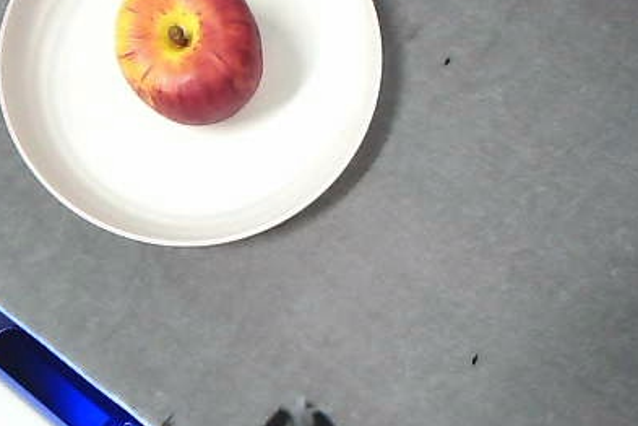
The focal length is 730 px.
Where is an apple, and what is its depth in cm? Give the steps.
Position in the image: (187, 46)
Endpoints: (119, 61), (259, 33)
Size in pixels = sqrt((259 - 119)^2 + (61 - 33)^2) = 143 px
Physical size ≈ 6.8 cm
Distance from the camera = focal length * physical size / size in pixels = 730 * 6.8 / 143 = 34.7 cm
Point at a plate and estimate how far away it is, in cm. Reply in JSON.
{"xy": [151, 179], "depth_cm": 38.8}
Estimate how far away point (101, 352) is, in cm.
37.9
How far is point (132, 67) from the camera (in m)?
0.34
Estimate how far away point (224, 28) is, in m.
0.34
